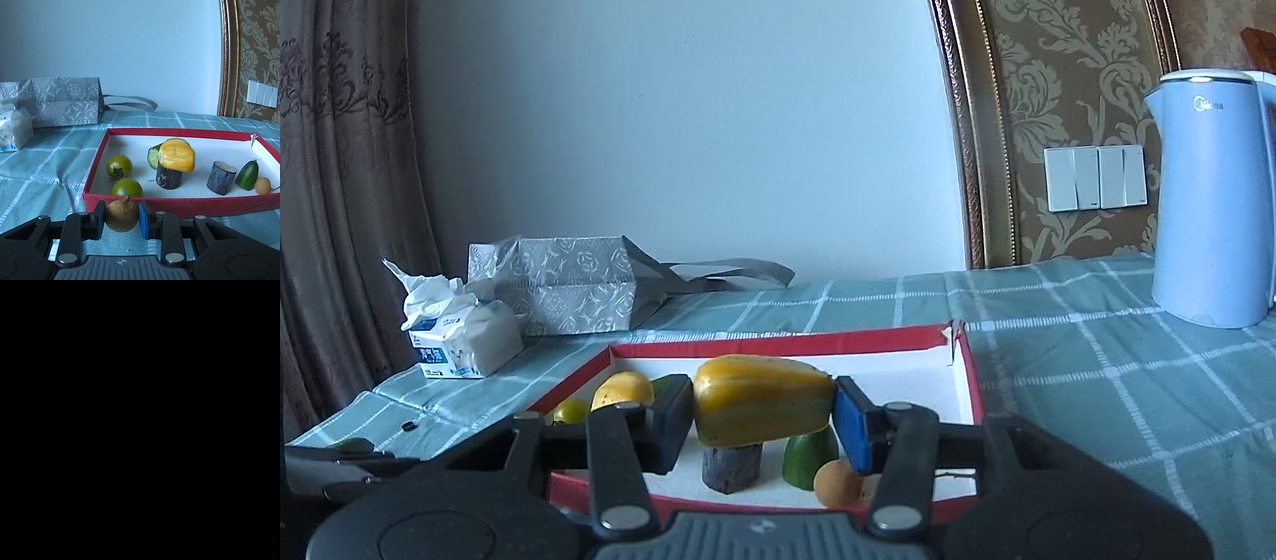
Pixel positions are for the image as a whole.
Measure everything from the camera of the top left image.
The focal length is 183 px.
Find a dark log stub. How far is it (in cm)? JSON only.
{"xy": [168, 177], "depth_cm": 21.7}
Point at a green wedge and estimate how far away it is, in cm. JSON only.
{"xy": [247, 175], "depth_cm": 20.8}
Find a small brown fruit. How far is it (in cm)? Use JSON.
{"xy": [263, 186], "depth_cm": 19.2}
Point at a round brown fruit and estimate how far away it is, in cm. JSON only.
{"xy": [121, 215], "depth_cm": 12.9}
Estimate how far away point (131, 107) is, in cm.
54.1
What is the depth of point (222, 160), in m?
0.284
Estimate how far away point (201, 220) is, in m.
0.087
